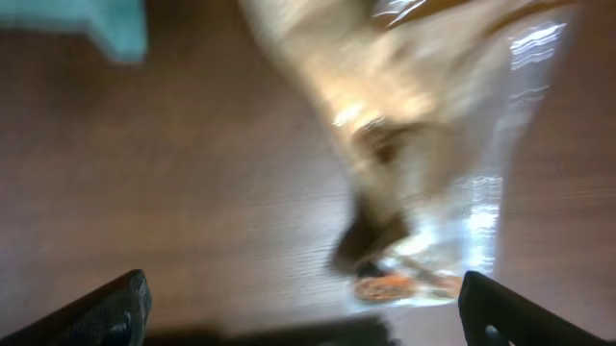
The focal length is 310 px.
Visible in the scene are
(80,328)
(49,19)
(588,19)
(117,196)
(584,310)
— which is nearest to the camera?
(80,328)

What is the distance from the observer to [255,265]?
0.601ft

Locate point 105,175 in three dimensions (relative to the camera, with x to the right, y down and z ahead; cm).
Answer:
(-9.7, 0.2, 15.0)

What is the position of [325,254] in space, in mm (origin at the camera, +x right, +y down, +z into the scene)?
(13, 50, 191)

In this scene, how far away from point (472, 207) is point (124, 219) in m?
0.207

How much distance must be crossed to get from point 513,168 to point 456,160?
4.5 centimetres

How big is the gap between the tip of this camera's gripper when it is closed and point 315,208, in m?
0.087

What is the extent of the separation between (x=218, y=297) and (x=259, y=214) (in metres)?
0.058

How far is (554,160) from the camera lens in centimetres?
20.7

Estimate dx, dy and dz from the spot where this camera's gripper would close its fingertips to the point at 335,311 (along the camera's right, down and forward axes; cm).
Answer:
(2.0, 5.8, 11.3)

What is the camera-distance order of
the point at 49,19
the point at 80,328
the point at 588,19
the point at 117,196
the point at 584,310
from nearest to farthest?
the point at 80,328 < the point at 49,19 < the point at 117,196 < the point at 588,19 < the point at 584,310

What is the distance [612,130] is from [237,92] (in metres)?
0.248

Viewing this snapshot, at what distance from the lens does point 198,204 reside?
0.164m

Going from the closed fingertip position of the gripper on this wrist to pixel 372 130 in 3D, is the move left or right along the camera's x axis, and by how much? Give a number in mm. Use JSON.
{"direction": "right", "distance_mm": 36}

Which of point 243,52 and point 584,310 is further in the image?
point 584,310

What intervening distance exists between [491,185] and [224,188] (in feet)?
0.551

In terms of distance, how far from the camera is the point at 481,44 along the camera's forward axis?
0.171 metres

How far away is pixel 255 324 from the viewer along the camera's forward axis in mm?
196

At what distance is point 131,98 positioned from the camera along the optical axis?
0.142 m

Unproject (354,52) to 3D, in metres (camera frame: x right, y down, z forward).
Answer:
(0.025, -0.060, 0.155)

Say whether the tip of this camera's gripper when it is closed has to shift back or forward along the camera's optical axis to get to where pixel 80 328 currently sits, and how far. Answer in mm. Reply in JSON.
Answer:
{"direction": "back", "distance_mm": 28}

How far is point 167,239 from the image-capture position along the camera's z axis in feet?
0.547

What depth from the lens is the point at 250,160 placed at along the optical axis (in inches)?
6.43

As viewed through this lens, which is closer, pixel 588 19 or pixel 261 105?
pixel 261 105

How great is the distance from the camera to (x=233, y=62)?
0.482 feet
